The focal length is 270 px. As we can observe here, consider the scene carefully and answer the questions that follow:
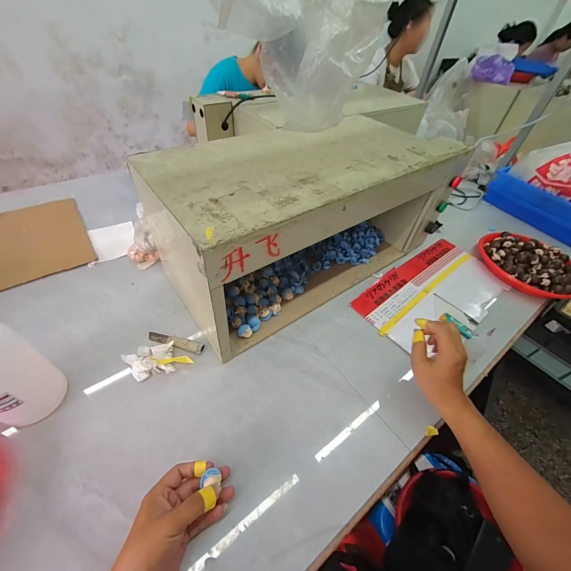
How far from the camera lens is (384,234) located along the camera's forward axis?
2.601 feet

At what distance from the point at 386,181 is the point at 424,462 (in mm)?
667

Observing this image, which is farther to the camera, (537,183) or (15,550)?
(537,183)

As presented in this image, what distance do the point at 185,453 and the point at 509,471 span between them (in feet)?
1.509

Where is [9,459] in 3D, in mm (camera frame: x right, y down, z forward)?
(-379, 239, 377)

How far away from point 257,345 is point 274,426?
0.152 meters

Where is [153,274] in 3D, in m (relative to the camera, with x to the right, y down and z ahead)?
(-0.317, -0.026, 0.662)

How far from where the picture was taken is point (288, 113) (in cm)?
32.1

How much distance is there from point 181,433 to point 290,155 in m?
0.519

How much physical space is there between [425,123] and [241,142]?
0.907 m

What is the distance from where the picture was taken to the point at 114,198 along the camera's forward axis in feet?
2.924

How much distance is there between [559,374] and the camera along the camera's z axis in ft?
3.865

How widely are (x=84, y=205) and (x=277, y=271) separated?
25.34 inches

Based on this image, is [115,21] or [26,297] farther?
[115,21]

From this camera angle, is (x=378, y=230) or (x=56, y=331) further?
(x=378, y=230)

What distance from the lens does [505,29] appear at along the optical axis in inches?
69.95

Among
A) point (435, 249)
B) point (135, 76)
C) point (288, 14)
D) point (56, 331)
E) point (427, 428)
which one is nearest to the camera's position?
point (288, 14)

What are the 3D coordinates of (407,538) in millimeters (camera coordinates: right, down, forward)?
(246, 510, 555)

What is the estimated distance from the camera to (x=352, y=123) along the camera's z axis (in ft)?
2.193

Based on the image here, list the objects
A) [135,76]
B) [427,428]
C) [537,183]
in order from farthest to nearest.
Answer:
[135,76], [537,183], [427,428]

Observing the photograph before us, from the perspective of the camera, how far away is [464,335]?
58.5 cm

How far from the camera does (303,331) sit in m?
0.577

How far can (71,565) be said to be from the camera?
1.096 feet
